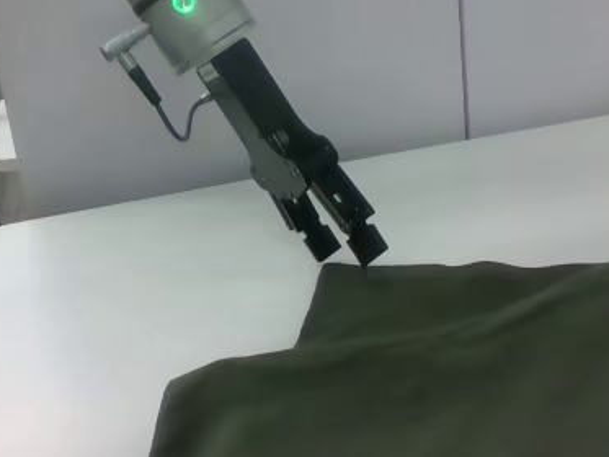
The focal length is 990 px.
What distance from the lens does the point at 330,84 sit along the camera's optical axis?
0.868m

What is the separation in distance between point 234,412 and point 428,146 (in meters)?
0.471

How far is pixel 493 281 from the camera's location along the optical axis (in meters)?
0.604

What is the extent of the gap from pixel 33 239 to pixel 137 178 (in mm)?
124

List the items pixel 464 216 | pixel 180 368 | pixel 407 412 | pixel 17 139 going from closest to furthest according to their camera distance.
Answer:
1. pixel 407 412
2. pixel 180 368
3. pixel 464 216
4. pixel 17 139

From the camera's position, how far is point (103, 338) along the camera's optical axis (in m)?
0.603

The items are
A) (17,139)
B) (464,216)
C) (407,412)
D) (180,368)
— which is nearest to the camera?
(407,412)

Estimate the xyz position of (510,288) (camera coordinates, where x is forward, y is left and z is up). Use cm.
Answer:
(59.4, -12.0, -3.5)

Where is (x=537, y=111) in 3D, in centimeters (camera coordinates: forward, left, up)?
(91.4, -21.2, 10.7)

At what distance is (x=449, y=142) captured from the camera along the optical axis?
90.7 centimetres

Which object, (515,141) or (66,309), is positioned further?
(515,141)

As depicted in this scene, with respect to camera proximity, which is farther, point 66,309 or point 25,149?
point 25,149

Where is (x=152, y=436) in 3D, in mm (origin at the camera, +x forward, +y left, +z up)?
(499, 76, -104)

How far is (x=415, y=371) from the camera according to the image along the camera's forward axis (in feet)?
1.666

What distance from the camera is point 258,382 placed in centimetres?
50.8

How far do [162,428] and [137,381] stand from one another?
0.225 ft

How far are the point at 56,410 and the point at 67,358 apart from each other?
57 millimetres

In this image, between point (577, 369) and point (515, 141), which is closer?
point (577, 369)

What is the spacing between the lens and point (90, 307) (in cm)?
64.5

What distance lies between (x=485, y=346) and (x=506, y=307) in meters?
0.043

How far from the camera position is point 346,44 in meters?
0.858

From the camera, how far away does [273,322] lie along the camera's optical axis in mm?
598

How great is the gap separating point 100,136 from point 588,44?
17.41 inches
